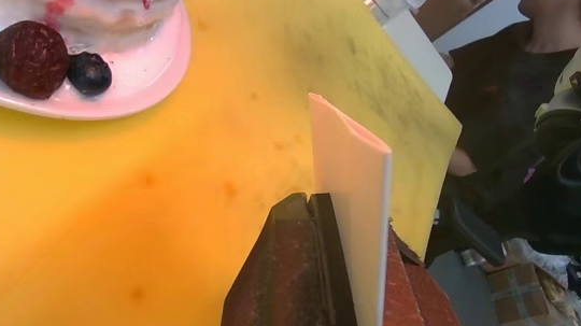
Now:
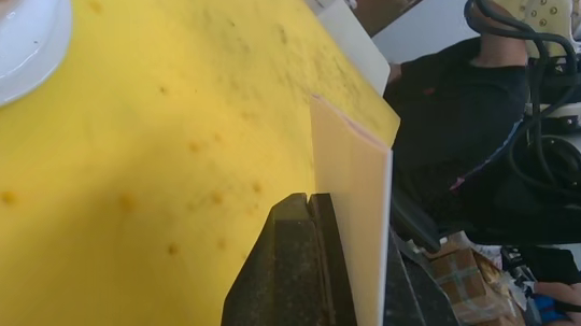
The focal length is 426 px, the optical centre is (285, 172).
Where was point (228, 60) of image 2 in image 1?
[306, 70]
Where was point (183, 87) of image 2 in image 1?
[270, 94]
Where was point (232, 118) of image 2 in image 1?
[310, 121]
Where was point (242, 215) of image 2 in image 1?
hidden
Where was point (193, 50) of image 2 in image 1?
[277, 61]
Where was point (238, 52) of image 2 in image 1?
[314, 62]
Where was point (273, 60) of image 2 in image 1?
[344, 69]
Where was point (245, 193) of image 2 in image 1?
hidden
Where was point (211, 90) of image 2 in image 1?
[292, 97]
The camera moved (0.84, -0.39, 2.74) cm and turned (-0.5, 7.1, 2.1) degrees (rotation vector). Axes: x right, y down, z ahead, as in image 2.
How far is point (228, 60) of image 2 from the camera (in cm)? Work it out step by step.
In image 1: (306, 70)
Lens distortion: small
With the camera's turn undone = (306, 70) rotated by (0.5, -7.1, -2.1) degrees = (249, 66)
Disparity in x = 249 - 228 = 21 px
Pixels from centre = 249 - 285 = -36 px
Depth = (focal length * move right - pixels from centre * move ahead) / disparity = (426 * 0.84 - (-36) * 2.74) / 21 = (357.84 - (-98.64)) / 21 = 456.48 / 21 = 21.7 cm
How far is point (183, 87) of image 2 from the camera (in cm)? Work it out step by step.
In image 1: (270, 94)
Lens distortion: small
With the camera's turn undone = (270, 94) rotated by (0.5, -7.1, -2.1) degrees = (214, 91)
Disparity in x = 214 - 183 = 31 px
Pixels from centre = 214 - 285 = -71 px
Depth = (focal length * move right - pixels from centre * move ahead) / disparity = (426 * 0.84 - (-71) * 2.74) / 31 = (357.84 - (-194.54)) / 31 = 552.38 / 31 = 17.8 cm
